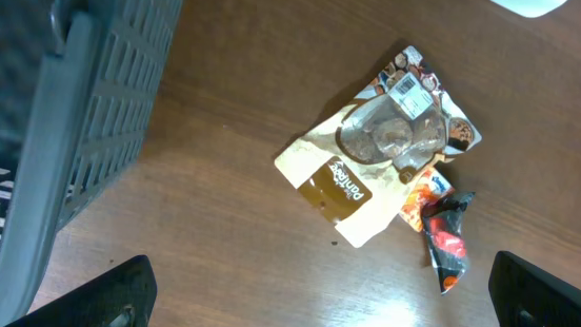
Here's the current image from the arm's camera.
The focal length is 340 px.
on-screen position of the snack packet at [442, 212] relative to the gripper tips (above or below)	above
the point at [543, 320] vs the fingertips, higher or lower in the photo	lower
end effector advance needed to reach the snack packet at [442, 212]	29.2 cm
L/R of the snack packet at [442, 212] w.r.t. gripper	right
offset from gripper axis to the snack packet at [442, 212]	right by 15.1 cm and down by 19.2 cm
